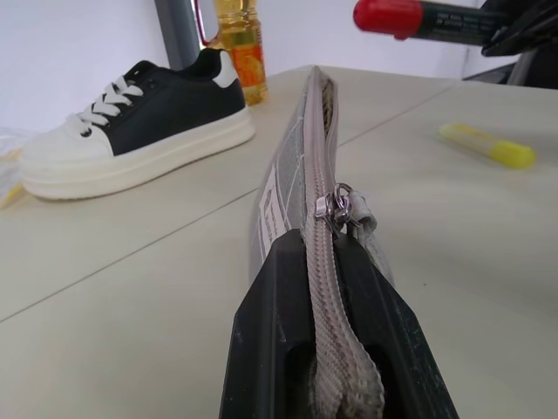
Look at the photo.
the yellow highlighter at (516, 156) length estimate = 10.7 cm
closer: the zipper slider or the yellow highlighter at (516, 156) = The zipper slider
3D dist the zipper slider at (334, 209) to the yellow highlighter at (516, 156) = 33.2 cm
